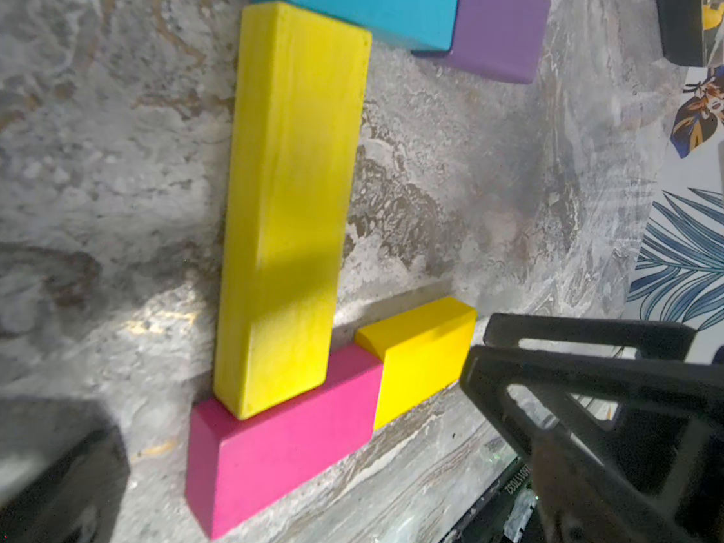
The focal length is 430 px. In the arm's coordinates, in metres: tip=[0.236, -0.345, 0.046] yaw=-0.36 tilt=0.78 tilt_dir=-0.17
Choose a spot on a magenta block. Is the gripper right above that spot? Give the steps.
Magenta block: at (287, 441)
Spot straight below the gripper: (272, 405)
Offset right in the image ≈ 0.004 m
Offset up in the image ≈ -0.013 m
Image right, in the arm's axes = (cos(yaw), sin(yaw)) = (cos(-0.36), sin(-0.36)) = (0.936, -0.352)
Image up, in the arm's axes = (-sin(yaw), cos(yaw)) = (0.352, 0.936)
Move = offset right * image right + offset up * image up = 0.004 * (0.936, -0.352) + (-0.013) * (0.352, 0.936) = (-0.001, -0.014) m
New position = tip + move = (0.236, -0.345) + (-0.001, -0.014) = (0.235, -0.359) m
Distance to move = sqrt((-0.001)^2 + (-0.014)^2) = 0.014 m
Lined up (within 0.02 m)? 0.014 < 0.02, so yes
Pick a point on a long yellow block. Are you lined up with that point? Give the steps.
Long yellow block: at (287, 207)
Spot straight below the gripper: (272, 405)
Offset right in the image ≈ 0.007 m
Offset up in the image ≈ 0.047 m
Image right, in the arm's axes = (cos(yaw), sin(yaw)) = (cos(-0.36), sin(-0.36)) = (0.936, -0.352)
Image up, in the arm's axes = (-sin(yaw), cos(yaw)) = (0.352, 0.936)
Move = offset right * image right + offset up * image up = 0.007 * (0.936, -0.352) + 0.047 * (0.352, 0.936) = (0.023, 0.042) m
New position = tip + move = (0.236, -0.345) + (0.023, 0.042) = (0.259, -0.303) m
Distance to move = sqrt(0.023^2 + 0.042^2) = 0.048 m
Lined up (within 0.02 m)? 0.048 >= 0.02, so no
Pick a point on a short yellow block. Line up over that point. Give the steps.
Short yellow block: at (422, 362)
Spot straight below the gripper: (272, 405)
Offset right in the image ≈ 0.066 m
Offset up in the image ≈ -0.022 m, after correcting for the viewing angle (in raw pixels, the point is above the landing spot)
Image right, in the arm's axes = (cos(yaw), sin(yaw)) = (cos(-0.36), sin(-0.36)) = (0.936, -0.352)
Image up, in the arm's axes = (-sin(yaw), cos(yaw)) = (0.352, 0.936)
Move = offset right * image right + offset up * image up = 0.066 * (0.936, -0.352) + (-0.022) * (0.352, 0.936) = (0.054, -0.044) m
New position = tip + move = (0.236, -0.345) + (0.054, -0.044) = (0.290, -0.389) m
Distance to move = sqrt(0.054^2 + (-0.044)^2) = 0.070 m
Lined up before the move (within 0.02 m)? 0.070 >= 0.02, so no
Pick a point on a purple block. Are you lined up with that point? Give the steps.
Purple block: at (498, 15)
Spot straight below the gripper: (272, 405)
Offset right in the image ≈ 0.091 m
Offset up in the image ≈ 0.089 m
Image right, in the arm's axes = (cos(yaw), sin(yaw)) = (cos(-0.36), sin(-0.36)) = (0.936, -0.352)
Image up, in the arm's axes = (-sin(yaw), cos(yaw)) = (0.352, 0.936)
Move = offset right * image right + offset up * image up = 0.091 * (0.936, -0.352) + 0.089 * (0.352, 0.936) = (0.117, 0.051) m
New position = tip + move = (0.236, -0.345) + (0.117, 0.051) = (0.353, -0.294) m
Distance to move = sqrt(0.117^2 + 0.051^2) = 0.128 m
Lined up (within 0.02 m)? 0.128 >= 0.02, so no
